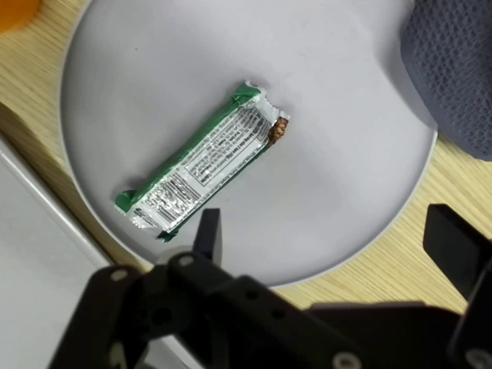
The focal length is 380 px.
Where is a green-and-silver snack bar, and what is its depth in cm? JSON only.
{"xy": [241, 131], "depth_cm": 25.1}
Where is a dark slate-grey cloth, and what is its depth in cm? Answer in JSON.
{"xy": [491, 46], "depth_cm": 23.2}
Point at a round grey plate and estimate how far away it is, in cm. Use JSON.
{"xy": [164, 52], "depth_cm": 25.4}
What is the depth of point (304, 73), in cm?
26.7
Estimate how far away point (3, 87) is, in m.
0.254
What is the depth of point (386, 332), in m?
0.085
